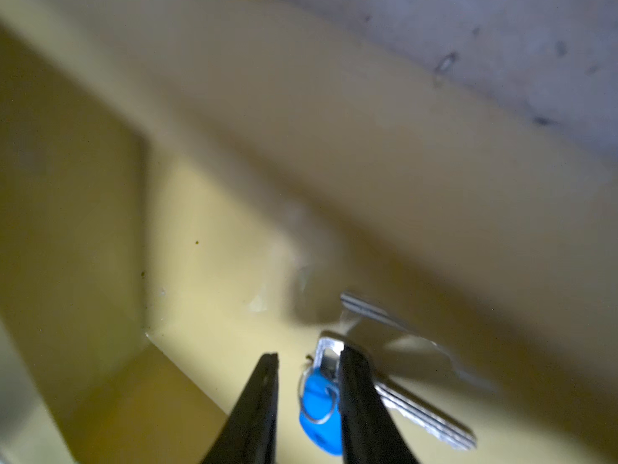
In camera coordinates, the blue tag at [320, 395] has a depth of 0.10 meters.
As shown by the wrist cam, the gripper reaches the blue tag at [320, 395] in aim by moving down.
